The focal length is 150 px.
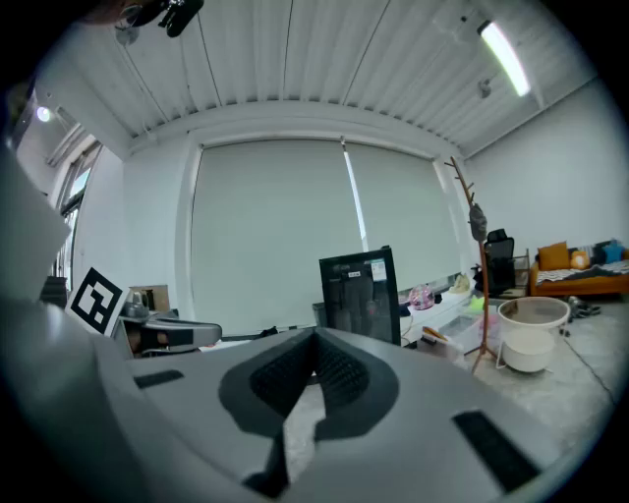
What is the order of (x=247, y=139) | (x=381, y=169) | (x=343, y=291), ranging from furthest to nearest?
(x=381, y=169) > (x=247, y=139) > (x=343, y=291)

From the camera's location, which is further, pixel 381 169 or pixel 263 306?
pixel 381 169

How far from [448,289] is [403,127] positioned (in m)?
2.541

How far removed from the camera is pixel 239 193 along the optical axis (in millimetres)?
1323

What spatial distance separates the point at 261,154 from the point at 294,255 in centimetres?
118.5

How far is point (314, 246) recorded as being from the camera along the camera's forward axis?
4.641ft

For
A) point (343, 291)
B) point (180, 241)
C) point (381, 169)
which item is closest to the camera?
point (343, 291)

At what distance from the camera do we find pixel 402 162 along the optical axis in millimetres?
1793

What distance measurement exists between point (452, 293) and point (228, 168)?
320.2 centimetres

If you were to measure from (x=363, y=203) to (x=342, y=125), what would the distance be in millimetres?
1038

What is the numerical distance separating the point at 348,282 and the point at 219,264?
3.804 ft

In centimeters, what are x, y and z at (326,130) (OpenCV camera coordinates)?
(12.5, -148.0, 146.9)

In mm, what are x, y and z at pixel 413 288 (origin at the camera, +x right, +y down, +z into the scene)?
(1139, 407, 1540)

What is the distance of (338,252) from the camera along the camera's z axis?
4.770ft

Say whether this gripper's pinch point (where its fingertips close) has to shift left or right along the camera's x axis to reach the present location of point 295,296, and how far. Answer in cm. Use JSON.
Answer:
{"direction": "left", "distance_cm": 18.6}

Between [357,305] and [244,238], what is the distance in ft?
3.681

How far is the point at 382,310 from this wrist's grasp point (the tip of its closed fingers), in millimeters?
709

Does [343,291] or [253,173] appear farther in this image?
[253,173]

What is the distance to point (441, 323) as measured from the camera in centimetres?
134.1

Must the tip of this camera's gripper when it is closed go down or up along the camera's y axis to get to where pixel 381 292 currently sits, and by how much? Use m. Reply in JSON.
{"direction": "down", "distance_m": 0.138}

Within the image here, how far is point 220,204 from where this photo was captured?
4.190 feet

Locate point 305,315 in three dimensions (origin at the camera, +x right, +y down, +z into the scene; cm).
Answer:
(-10.4, 58.4, 132.9)

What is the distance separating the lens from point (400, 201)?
168.2cm

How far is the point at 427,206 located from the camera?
5.845 ft

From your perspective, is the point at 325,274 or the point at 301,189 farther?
the point at 301,189

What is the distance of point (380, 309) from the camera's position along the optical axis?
2.247 feet

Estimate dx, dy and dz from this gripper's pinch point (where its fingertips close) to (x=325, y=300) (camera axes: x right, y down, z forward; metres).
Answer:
(0.059, 0.199, 0.677)
